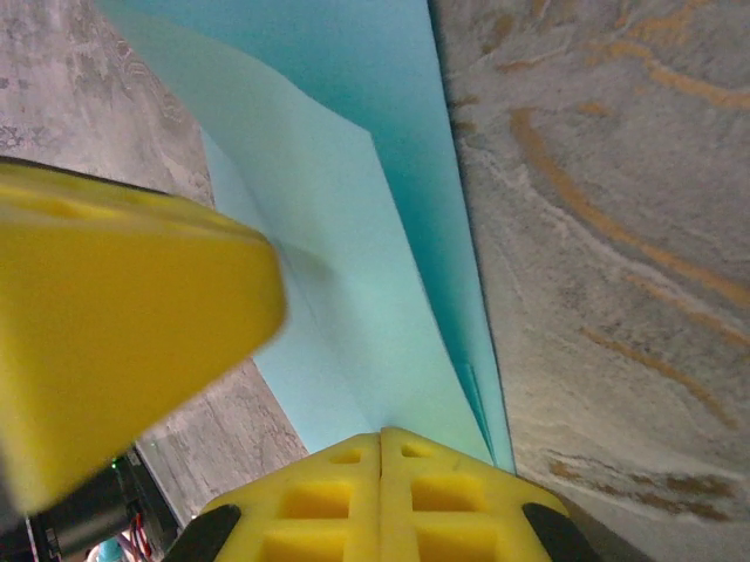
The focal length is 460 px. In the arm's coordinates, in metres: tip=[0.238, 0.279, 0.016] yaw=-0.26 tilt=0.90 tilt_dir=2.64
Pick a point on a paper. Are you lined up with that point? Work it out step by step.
Paper: pixel (358, 362)
Spot straight below the gripper: (397, 446)
Offset right in the picture ≈ -0.008 m
Offset up in the picture ≈ 0.018 m
Picture right, in the arm's axes = (cos(yaw), sin(yaw)) = (cos(-0.26), sin(-0.26)) = (0.966, -0.257)
Picture up, in the arm's axes = (-sin(yaw), cos(yaw)) = (0.257, 0.966)
Move = offset right × picture right + offset up × picture up = -0.008 × (0.966, -0.257) + 0.018 × (0.257, 0.966) = (-0.003, 0.019) m
Target = tip + move = (0.238, 0.279) + (-0.003, 0.019) = (0.235, 0.298) m
Distance to move = √((-0.003)² + 0.019²) = 0.019 m
Lined up (within 0.02 m)? 0.019 < 0.02, so yes
